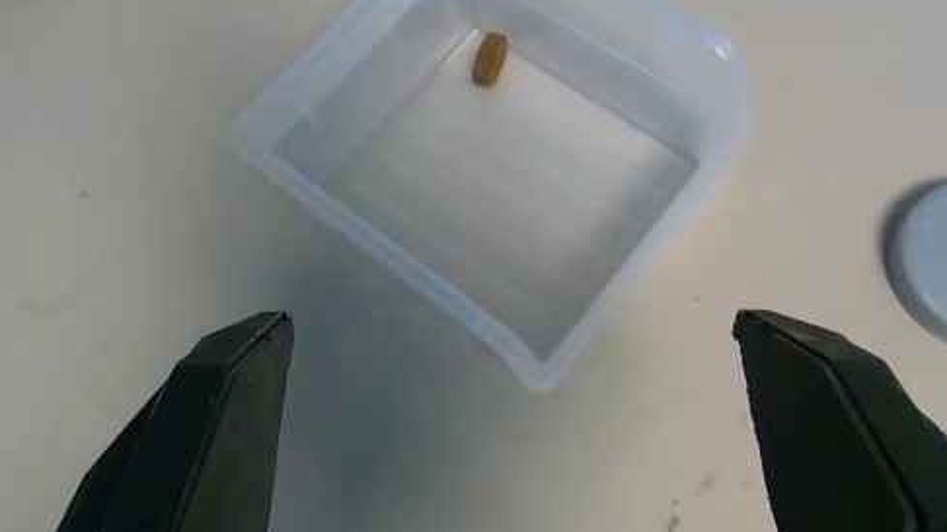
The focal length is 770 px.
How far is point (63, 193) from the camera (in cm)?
25.4
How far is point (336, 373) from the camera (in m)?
0.219
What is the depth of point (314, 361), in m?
0.221
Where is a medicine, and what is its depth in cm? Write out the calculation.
Location: (493, 57)
Edge pixels: (479, 86), (500, 33)
Apparent size = √((500 - 479)² + (86 - 33)²) = 57 px
Actual size ≈ 1.8 cm
Depth = focal length · actual size / apparent size = 770 · 1.8 / 57 = 24.3 cm
